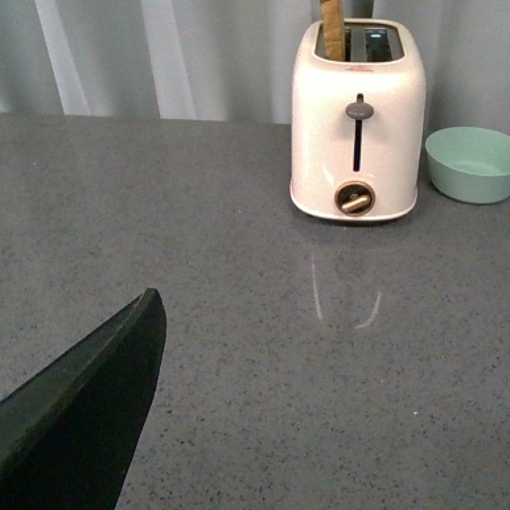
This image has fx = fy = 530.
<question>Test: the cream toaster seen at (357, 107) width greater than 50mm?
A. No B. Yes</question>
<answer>B</answer>
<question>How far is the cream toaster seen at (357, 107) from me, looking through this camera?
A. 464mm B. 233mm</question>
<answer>A</answer>
